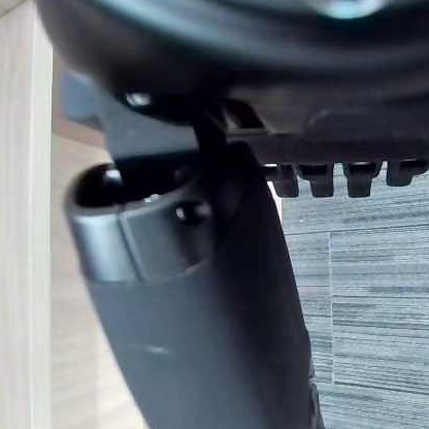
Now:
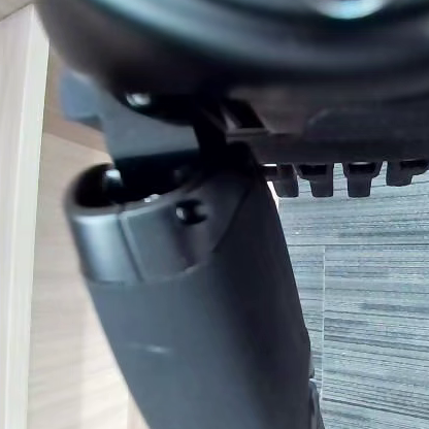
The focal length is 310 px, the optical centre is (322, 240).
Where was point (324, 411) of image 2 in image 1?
[336, 396]
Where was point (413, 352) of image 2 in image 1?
[421, 331]
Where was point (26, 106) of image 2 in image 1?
[34, 97]
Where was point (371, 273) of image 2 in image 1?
[377, 256]
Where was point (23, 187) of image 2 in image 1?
[35, 176]
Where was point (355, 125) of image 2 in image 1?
on the gripper
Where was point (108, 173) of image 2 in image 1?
on the gripper
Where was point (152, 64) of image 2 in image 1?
on the gripper
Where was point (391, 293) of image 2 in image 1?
[397, 275]
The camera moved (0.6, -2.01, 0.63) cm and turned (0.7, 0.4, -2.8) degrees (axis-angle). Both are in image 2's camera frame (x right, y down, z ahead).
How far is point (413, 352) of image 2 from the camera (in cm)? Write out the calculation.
Match in image 1: (421, 331)
Lens distortion: small
Without the rotation = (421, 331) rotated by (-0.7, -0.4, 2.8) degrees = (414, 340)
Parallax in y = 340 - 352 = -12 px
Pixels from centre = 340 - 240 = 100 px
Depth = (focal length × move down - pixels from centre × move ahead) / parallax = (310 × (-2.01) - 100 × 0.63) / (-12) = (-623.1 - 63) / (-12) = -686.1 / (-12) = 57.2 cm
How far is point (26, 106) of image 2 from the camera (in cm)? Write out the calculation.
Match in image 1: (34, 97)
Lens distortion: too large to triangulate
Estimated depth ≈ 27.7 cm
